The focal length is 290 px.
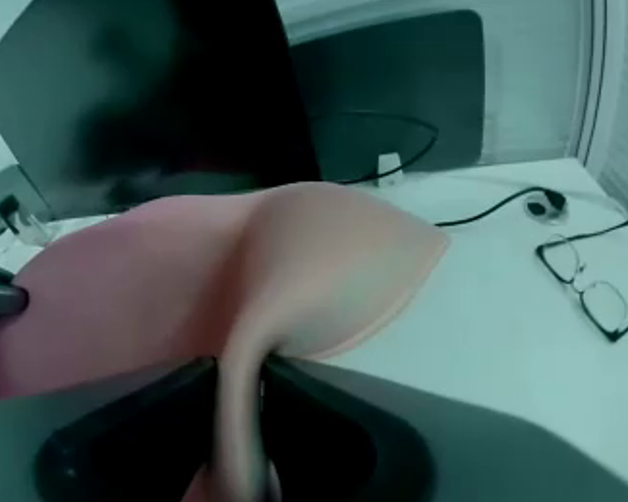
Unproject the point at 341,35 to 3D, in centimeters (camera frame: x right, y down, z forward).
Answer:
(5.2, -29.1, 34.9)

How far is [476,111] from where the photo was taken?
399 millimetres

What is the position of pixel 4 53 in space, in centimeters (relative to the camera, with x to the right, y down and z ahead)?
(-46.4, -31.0, 22.7)

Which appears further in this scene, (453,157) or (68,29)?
(453,157)

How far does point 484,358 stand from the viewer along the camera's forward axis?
29.0cm

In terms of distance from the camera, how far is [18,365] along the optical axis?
0.504 feet

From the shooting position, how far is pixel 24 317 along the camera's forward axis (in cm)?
17.7

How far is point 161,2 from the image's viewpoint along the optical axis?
20.4cm

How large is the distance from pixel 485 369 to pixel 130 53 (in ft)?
1.678

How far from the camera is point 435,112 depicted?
40.9 centimetres

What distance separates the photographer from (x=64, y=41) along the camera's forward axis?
226 mm

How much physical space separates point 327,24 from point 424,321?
419 millimetres

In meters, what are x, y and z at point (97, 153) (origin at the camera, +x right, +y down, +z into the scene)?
(-0.332, -0.151, 0.356)

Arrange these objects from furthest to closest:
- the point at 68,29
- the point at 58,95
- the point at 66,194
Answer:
1. the point at 66,194
2. the point at 58,95
3. the point at 68,29

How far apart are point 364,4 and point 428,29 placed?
97 mm

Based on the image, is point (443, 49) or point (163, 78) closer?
point (163, 78)

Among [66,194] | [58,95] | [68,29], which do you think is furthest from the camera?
[66,194]

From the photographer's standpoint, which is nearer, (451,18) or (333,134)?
(451,18)

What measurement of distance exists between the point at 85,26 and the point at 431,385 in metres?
0.554

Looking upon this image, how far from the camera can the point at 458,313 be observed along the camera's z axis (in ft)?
1.077

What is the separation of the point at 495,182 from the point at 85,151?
658 millimetres

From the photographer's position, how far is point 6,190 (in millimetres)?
640

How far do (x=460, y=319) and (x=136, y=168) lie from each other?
0.471 meters
